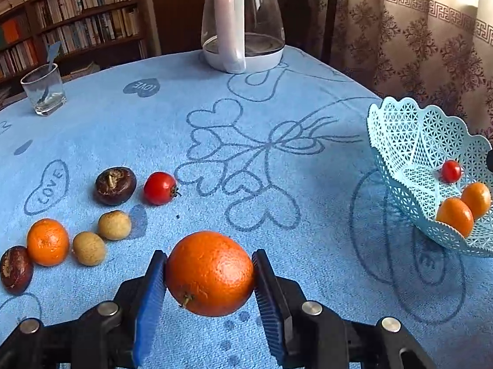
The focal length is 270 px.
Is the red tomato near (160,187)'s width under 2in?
yep
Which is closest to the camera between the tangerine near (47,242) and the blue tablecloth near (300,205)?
the tangerine
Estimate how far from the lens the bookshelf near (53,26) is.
approx. 56.3in
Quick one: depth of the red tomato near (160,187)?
approx. 9.0in
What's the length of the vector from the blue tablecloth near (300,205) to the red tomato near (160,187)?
approx. 4.8in
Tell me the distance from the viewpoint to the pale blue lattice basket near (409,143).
approx. 9.9in
